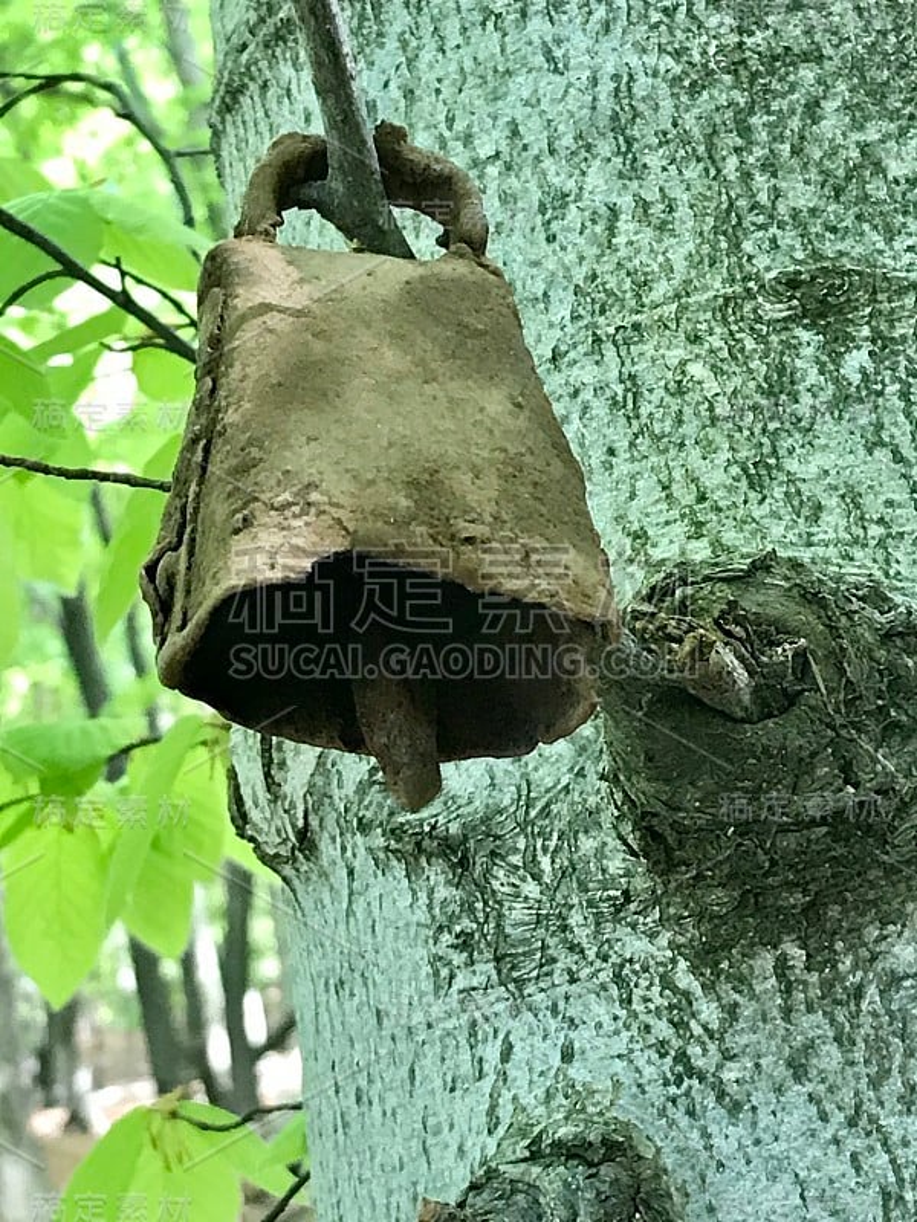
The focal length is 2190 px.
**the bell clapper how wide
Answer in cm.**
1.4

**I'm curious how long the rusty metal bell near (375, 497) is. Answer in cm.**
12.3

**From this vantage point, how far off is the metal loop handle (cm)?**
45.7

**Figure out the length of the metal loop handle. Answer in cm.**
4.7

**I'd like the distance from the camera to the rusty metal bell near (375, 497). Answer in cm.**
37.8

